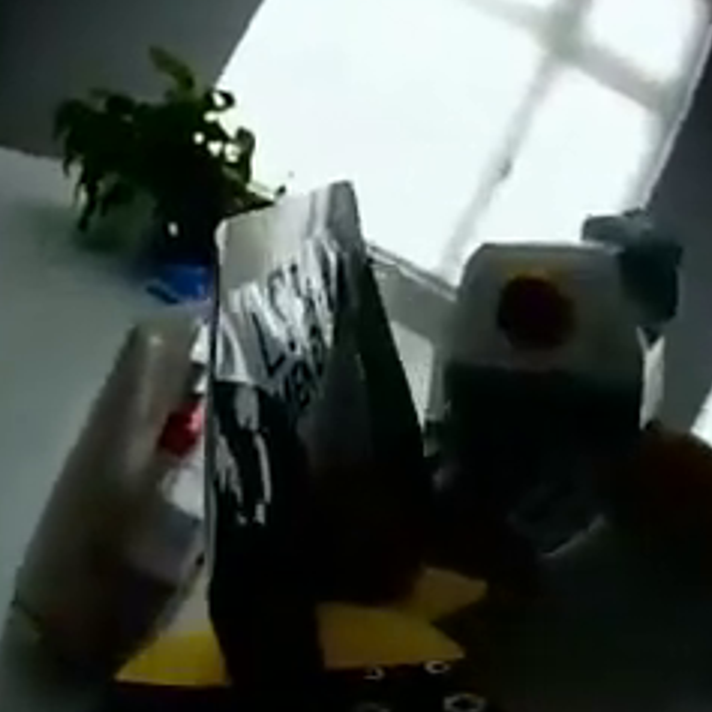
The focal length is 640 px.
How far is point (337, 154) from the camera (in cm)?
250.7
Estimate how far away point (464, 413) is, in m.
0.23
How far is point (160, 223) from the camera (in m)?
1.07
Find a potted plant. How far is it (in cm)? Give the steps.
Location: (166, 163)
Edges: (78, 219), (226, 127)
Size in pixels = sqrt((226 - 78)^2 + (219 - 127)^2) = 174 px
Physical size: about 29.4 cm
Distance = focal length * physical size / size in pixels = 640 * 29.4 / 174 = 108.1 cm
